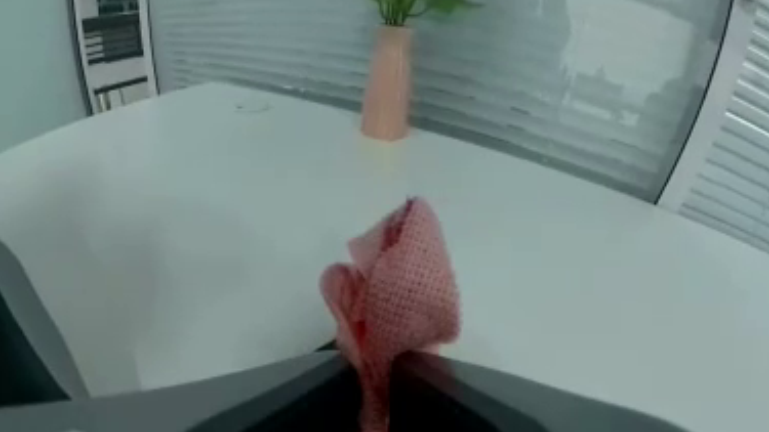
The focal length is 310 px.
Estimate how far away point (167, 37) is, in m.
0.59
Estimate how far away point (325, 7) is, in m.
0.40
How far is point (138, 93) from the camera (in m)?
1.75
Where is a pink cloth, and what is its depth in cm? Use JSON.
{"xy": [394, 304], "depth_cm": 10.0}
